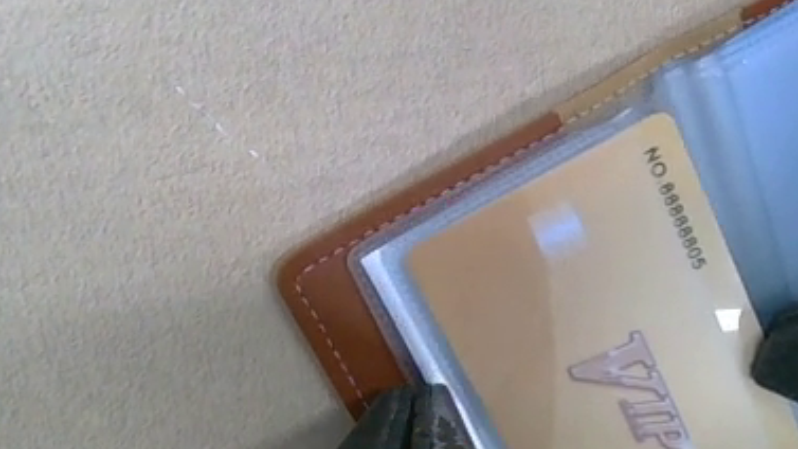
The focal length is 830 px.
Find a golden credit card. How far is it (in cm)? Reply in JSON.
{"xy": [597, 342], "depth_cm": 15.5}
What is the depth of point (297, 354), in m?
0.145
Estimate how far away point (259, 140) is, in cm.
13.4
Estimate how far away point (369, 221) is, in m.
0.143
